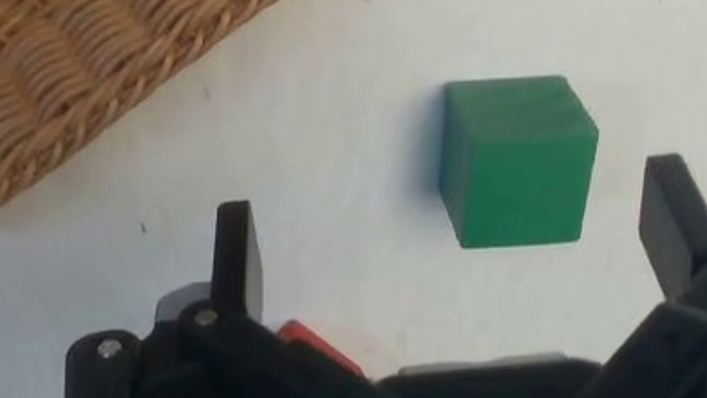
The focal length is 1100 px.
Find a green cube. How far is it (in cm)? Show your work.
Location: (518, 132)
Edge pixels: (516, 80), (523, 244)
Size in the image = sqrt((523 - 516)^2 + (244 - 80)^2) = 164 px
Physical size ≈ 6.5 cm
Distance = focal length * physical size / size in the image = 1100 * 6.5 / 164 = 43.6 cm
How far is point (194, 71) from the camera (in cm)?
43.3
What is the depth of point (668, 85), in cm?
45.8
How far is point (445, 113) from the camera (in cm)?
45.2
